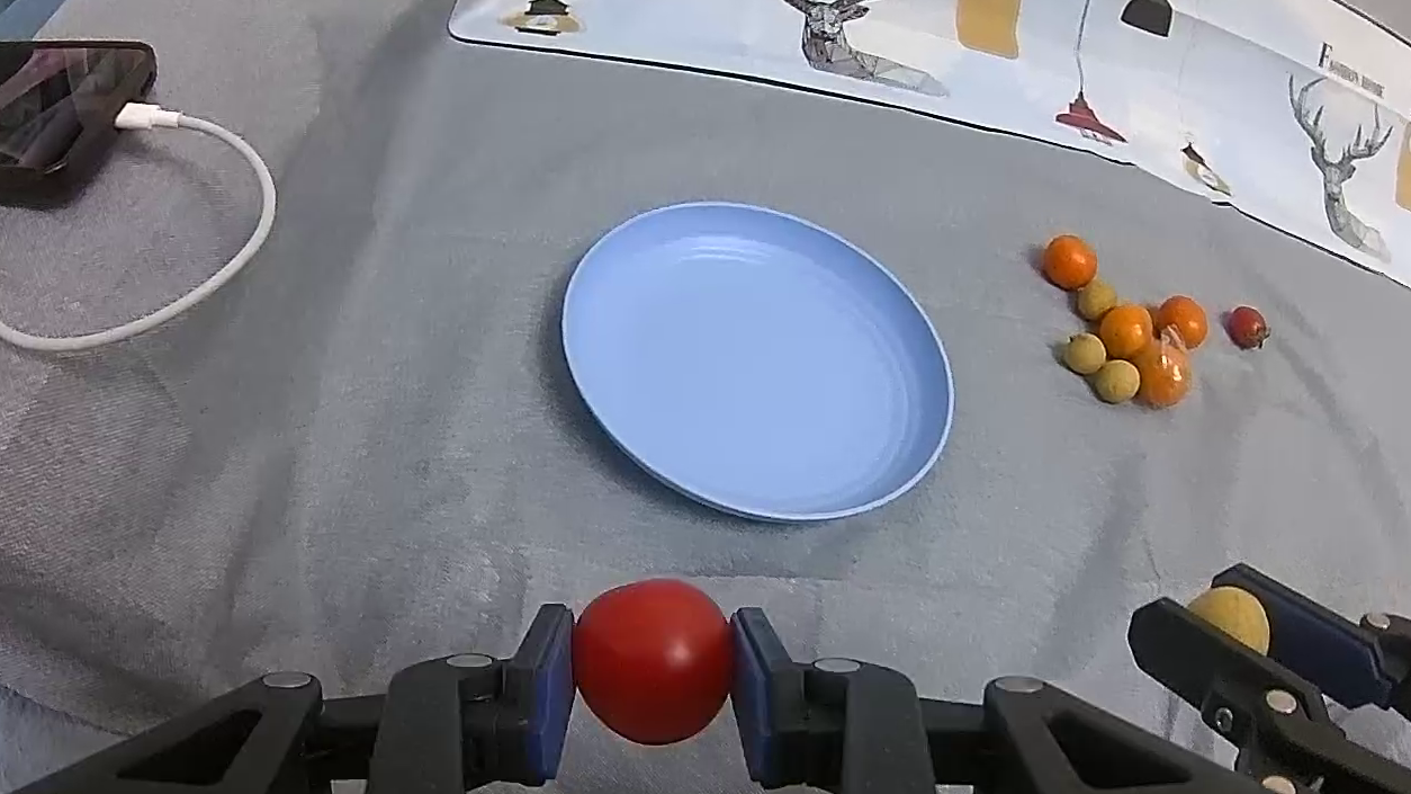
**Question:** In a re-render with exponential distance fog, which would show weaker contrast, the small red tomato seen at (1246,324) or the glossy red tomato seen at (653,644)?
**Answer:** The small red tomato.

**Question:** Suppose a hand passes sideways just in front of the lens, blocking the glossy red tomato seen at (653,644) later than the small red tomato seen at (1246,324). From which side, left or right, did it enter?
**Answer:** Right.

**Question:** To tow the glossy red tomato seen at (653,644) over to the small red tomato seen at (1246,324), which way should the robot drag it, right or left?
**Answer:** Right.

